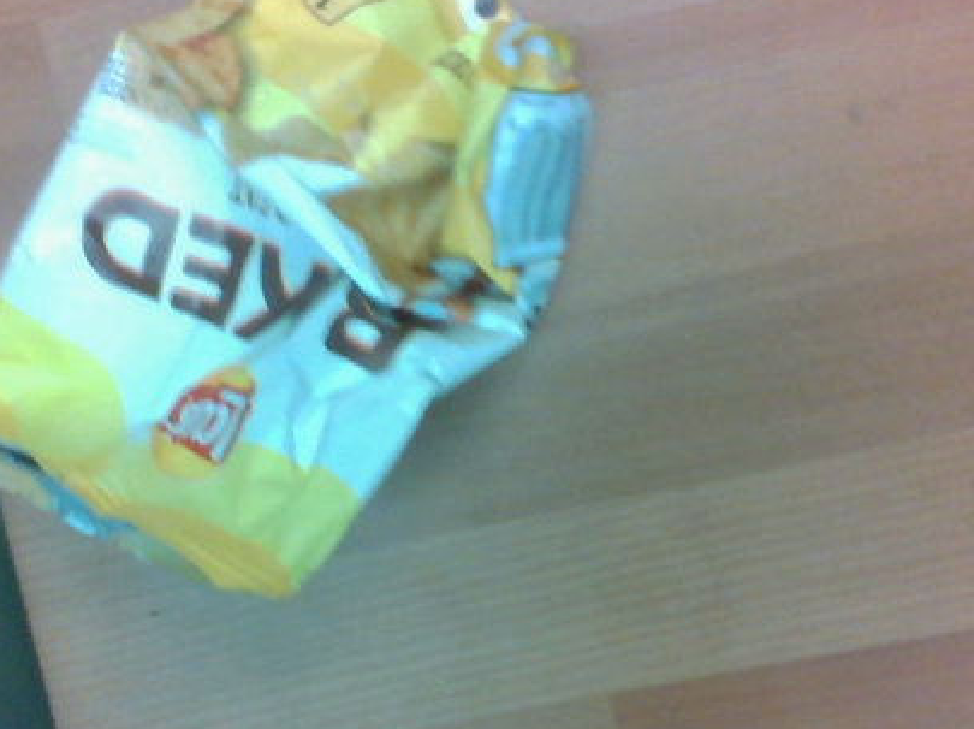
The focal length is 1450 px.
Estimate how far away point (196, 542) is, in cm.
27.3
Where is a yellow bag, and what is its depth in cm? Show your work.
Location: (241, 239)
Edges: (82, 111), (500, 354)
Span in the image = √((500 − 82)² + (354 − 111)²) = 484 px
Real span ≈ 9.6 cm
Distance from the camera = focal length × real span ÷ span in the image = 1450 × 9.6 ÷ 484 = 28.8 cm
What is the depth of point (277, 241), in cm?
29.0
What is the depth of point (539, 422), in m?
0.320
